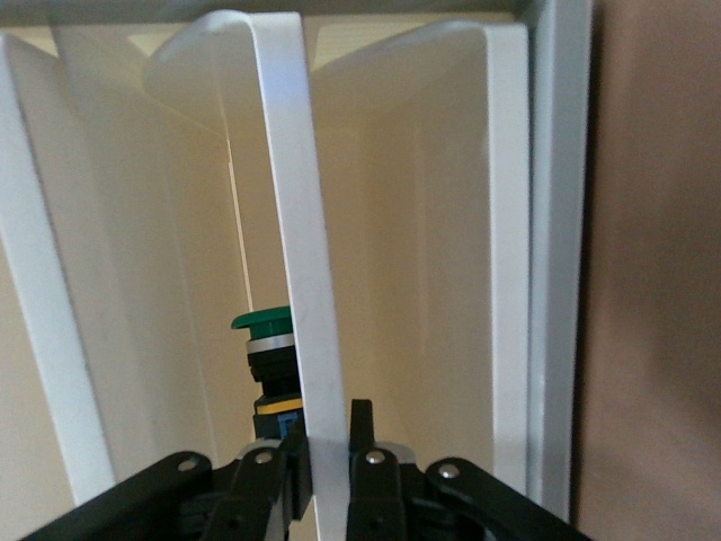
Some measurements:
closer one? the spot at pixel 607,488 / the spot at pixel 428,220
The spot at pixel 607,488
Could you figure out which of the green-capped button seen at 266,322 and the spot at pixel 318,296 is farther away?
The green-capped button seen at 266,322
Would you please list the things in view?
In view are upright pale dividers, a push button with a black body, a black two-fingered gripper, and a brown surface on the right.
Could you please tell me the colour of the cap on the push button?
The cap on the push button is green.
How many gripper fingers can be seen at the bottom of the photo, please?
Two gripper fingers.
